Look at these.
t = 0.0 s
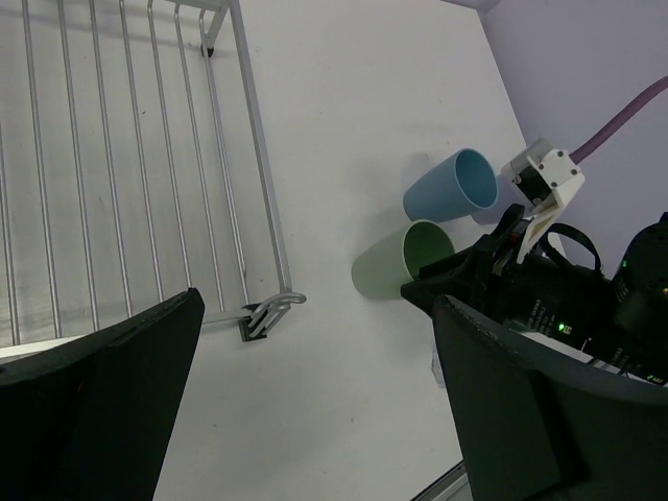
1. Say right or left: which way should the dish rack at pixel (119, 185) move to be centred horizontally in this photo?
right
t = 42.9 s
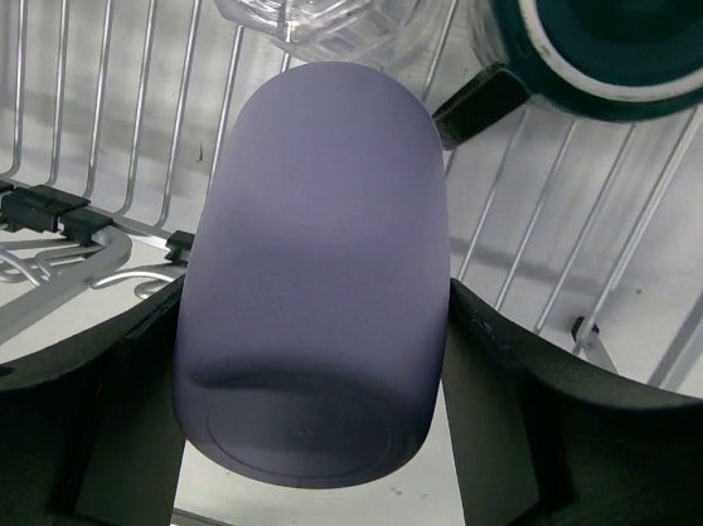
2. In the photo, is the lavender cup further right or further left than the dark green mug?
left
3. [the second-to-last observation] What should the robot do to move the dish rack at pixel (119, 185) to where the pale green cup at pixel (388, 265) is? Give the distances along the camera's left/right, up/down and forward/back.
250 millimetres to the right, then 74 millimetres down, then 43 millimetres forward
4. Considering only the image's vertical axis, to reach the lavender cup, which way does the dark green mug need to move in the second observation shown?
down
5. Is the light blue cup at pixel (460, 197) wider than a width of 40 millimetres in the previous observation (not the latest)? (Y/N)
Y
